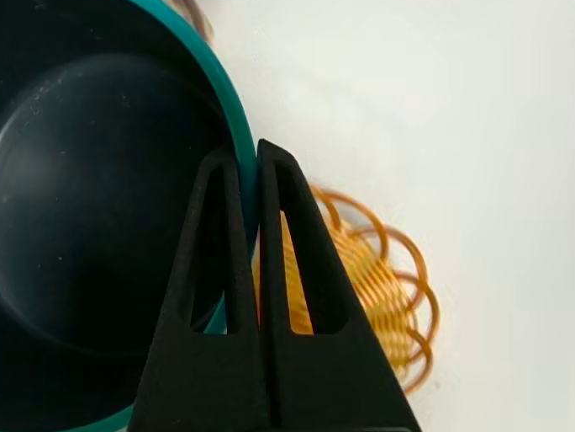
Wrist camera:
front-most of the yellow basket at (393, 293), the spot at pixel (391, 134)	the yellow basket at (393, 293)
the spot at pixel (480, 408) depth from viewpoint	12.5 in
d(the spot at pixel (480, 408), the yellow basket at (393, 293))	3.4 in
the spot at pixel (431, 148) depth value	14.4 in
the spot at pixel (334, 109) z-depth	14.4 in
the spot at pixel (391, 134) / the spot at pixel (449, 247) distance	3.1 in
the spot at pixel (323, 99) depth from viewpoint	14.4 in
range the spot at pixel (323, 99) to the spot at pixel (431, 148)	3.0 in
